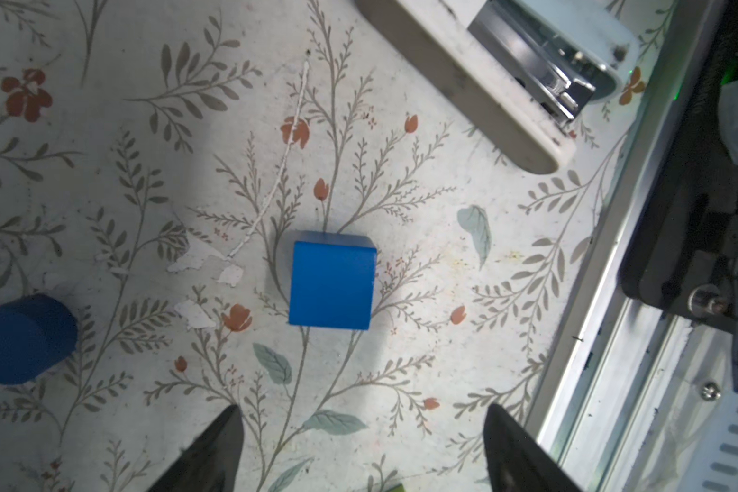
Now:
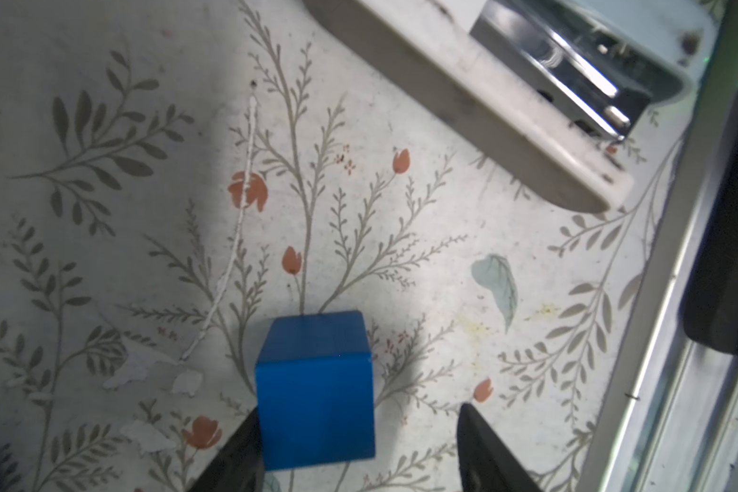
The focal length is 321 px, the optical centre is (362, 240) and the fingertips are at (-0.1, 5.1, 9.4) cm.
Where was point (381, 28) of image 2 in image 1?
[407, 18]
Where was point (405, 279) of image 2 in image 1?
[406, 216]
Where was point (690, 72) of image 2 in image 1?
[619, 73]
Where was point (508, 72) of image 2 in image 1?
[490, 58]
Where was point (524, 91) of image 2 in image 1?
[501, 72]
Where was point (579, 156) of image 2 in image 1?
[537, 122]
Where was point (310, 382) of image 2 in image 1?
[333, 262]
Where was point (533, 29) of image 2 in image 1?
[513, 32]
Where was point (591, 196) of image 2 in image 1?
[545, 156]
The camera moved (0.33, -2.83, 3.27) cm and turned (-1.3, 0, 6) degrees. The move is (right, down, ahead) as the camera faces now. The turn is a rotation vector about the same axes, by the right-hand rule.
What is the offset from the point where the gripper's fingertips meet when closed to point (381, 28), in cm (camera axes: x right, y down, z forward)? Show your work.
Same point in image 1: (407, 18)
Lens distortion: small, but non-square pixels can throw off triangulation
Estimated depth ≈ 7.6 cm
Right of the camera ≈ 0.4 cm
Down from the camera ≈ -4.7 cm
From the fingertips = (right, down, depth) - fingertips = (0.4, -4.7, 7.6) - (-0.1, 5.1, 9.4) = (0.5, -9.8, -1.8) cm
Between the fingers? no
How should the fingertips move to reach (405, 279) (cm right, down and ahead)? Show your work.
Same point in image 1: (406, 216)
Lens distortion: small
Without the rotation = (406, 216) rotated by (1.3, 0, -6) degrees = (403, 204)
Disparity in y = 204 - 279 = -75 px
Pixels from centre = 204 - 240 = -36 px
Depth = (focal length · move down - pixels from centre · move ahead) / disparity = (321 · (-2.83) - (-36) · 3.27) / (-75) = (-908.43 - (-117.72)) / (-75) = -790.71 / (-75) = 10.5 cm
Right of the camera = (x - centre x) · depth / focal length = (405 - 362) · 10.5 / 321 = 1.4 cm
Down from the camera = (y - centre y) · depth / focal length = (279 - 240) · 10.5 / 321 = 1.3 cm
From the fingertips = (right, down, depth) - fingertips = (1.4, 1.3, 10.5) - (-0.1, 5.1, 9.4) = (1.5, -3.8, 1.1) cm
Between the fingers? no
